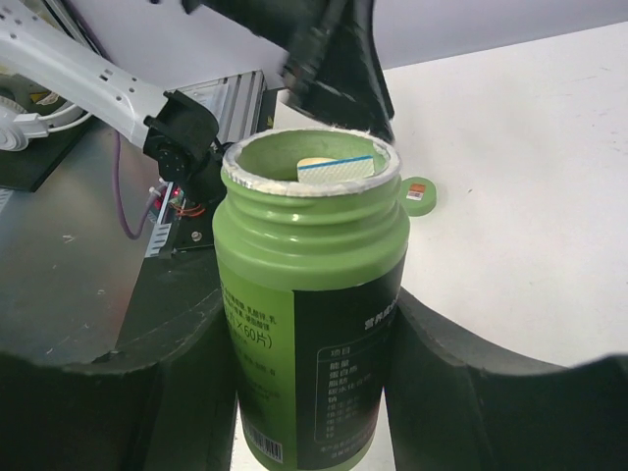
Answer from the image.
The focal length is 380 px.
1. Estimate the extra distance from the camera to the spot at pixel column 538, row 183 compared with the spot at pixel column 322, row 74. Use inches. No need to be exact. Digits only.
7
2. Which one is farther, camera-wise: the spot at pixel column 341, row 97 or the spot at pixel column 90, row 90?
spot at pixel column 90, row 90
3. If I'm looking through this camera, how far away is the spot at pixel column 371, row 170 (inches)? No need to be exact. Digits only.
4
